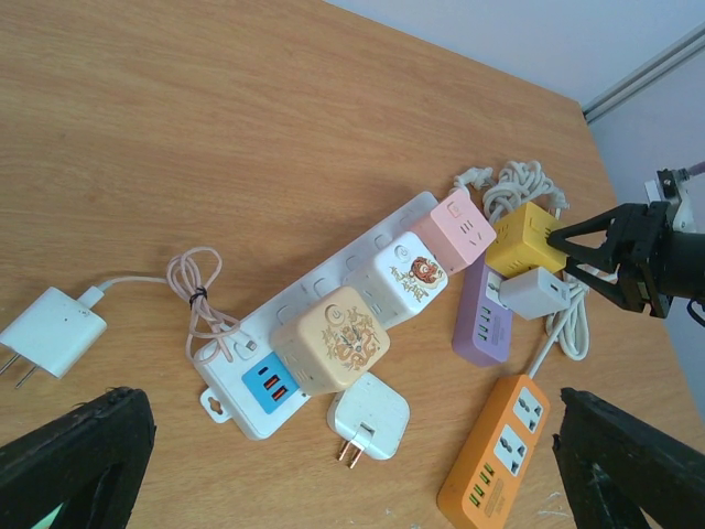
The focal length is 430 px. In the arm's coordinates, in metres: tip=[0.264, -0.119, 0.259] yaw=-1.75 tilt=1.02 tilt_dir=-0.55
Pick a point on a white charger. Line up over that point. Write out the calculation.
White charger: at (54, 328)
Spot straight below the gripper: (167, 452)
Error right in the image ≈ -0.083 m
Error up in the image ≈ 0.065 m
Image right, in the arm's axes = (cos(yaw), sin(yaw)) = (cos(-1.75), sin(-1.75)) = (-0.178, -0.984)
Image up, in the arm's axes = (-sin(yaw), cos(yaw)) = (0.984, -0.178)
Move = error right * image right + error up * image up = -0.083 * (-0.178, -0.984) + 0.065 * (0.984, -0.178) = (0.079, 0.070) m
Target = tip + move = (0.264, -0.119) + (0.079, 0.070) = (0.343, -0.049) m
Distance to move = sqrt(0.079^2 + 0.070^2) = 0.106 m
Already lined up (within 0.02 m)? 0.106 >= 0.02, so no
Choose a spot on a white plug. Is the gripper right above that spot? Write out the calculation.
White plug: at (371, 419)
Spot straight below the gripper: (167, 452)
Error right in the image ≈ 0.153 m
Error up in the image ≈ 0.031 m
Image right, in the arm's axes = (cos(yaw), sin(yaw)) = (cos(-1.75), sin(-1.75)) = (-0.178, -0.984)
Image up, in the arm's axes = (-sin(yaw), cos(yaw)) = (0.984, -0.178)
Move = error right * image right + error up * image up = 0.153 * (-0.178, -0.984) + 0.031 * (0.984, -0.178) = (0.003, -0.156) m
Target = tip + move = (0.264, -0.119) + (0.003, -0.156) = (0.267, -0.275) m
Distance to move = sqrt(0.003^2 + (-0.156)^2) = 0.156 m
Lined up (within 0.02 m)? 0.156 >= 0.02, so no
